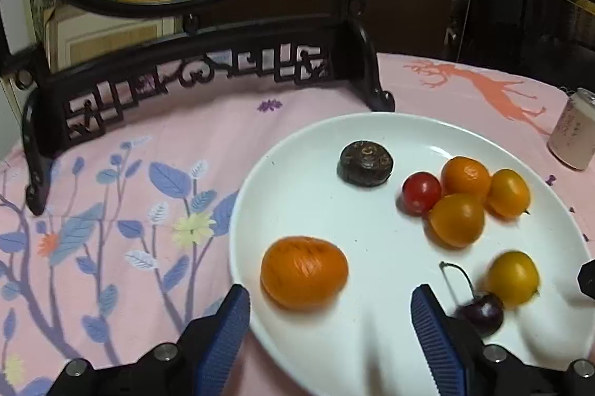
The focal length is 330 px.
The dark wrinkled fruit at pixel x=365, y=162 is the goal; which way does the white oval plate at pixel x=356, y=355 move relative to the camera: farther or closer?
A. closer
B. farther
B. farther

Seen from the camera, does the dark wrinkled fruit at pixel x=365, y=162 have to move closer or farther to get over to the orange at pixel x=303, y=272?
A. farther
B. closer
B. closer

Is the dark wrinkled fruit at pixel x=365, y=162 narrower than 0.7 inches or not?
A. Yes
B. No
B. No

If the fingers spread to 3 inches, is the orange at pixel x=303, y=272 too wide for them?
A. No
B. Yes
A. No

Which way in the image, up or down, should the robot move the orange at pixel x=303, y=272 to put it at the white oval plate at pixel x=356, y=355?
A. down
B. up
A. down

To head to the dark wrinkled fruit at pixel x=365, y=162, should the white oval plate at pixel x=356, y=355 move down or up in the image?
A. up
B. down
A. up

